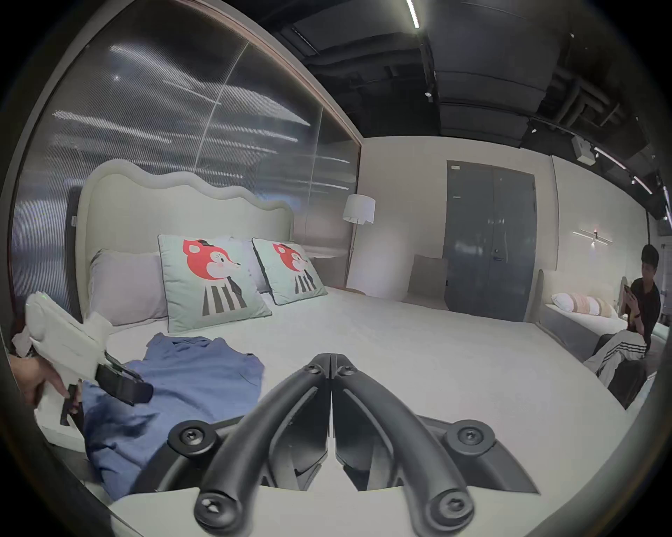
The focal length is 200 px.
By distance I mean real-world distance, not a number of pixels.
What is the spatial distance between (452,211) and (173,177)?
3.017 meters

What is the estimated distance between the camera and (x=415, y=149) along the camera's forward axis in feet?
8.367

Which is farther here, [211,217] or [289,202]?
[289,202]

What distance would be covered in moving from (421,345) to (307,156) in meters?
1.959

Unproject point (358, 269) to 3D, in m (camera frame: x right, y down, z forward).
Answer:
(0.345, 0.001, 3.004)

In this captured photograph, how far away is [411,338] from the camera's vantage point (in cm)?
70.6

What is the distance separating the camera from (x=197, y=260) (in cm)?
62.3

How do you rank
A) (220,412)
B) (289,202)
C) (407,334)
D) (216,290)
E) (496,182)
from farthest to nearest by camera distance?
(496,182) → (289,202) → (407,334) → (216,290) → (220,412)

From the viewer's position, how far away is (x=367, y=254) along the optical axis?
2942mm

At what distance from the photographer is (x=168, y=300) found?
1.637 feet

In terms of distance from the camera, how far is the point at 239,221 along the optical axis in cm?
118.4

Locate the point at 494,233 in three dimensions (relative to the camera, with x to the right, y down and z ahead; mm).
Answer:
(2193, -506, 2146)

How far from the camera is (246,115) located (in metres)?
1.084

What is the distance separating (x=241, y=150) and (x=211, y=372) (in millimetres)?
1392

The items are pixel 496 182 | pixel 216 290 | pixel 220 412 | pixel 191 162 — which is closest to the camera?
pixel 220 412

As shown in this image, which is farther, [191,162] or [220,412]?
[191,162]

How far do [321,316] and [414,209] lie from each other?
2385mm

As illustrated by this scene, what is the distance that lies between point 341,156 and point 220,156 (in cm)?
184.4

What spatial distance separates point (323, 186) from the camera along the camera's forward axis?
219.7 cm

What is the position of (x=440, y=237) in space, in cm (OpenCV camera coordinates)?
(145.4, -44.2, 250.1)

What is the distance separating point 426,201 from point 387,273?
3.962ft

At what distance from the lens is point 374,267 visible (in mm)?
2899

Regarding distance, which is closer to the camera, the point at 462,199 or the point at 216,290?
the point at 216,290
